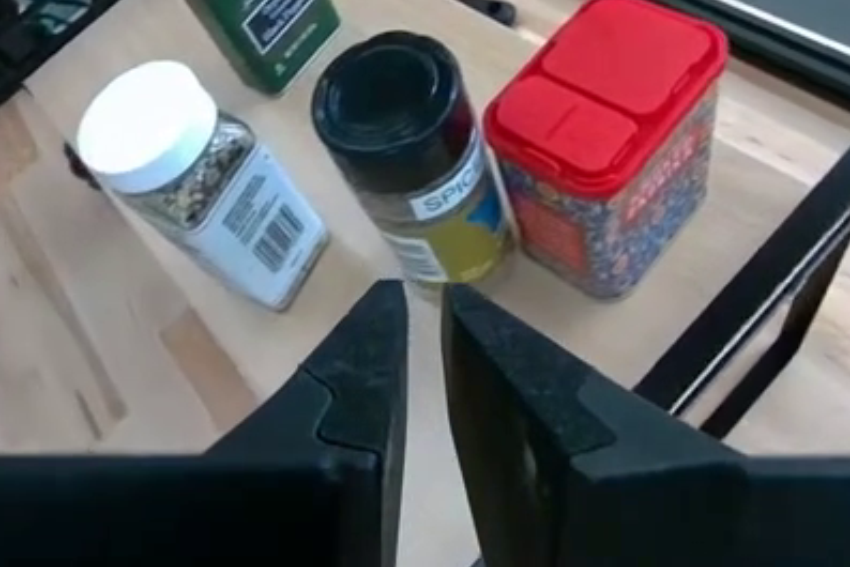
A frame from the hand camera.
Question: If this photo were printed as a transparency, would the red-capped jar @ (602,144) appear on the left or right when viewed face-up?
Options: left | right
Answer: right

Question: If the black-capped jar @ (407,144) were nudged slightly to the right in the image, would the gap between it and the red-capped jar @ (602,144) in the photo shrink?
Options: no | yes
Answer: yes

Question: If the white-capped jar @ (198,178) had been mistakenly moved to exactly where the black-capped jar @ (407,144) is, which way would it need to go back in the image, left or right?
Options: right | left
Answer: left

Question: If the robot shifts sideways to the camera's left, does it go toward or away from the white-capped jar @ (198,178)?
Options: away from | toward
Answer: toward

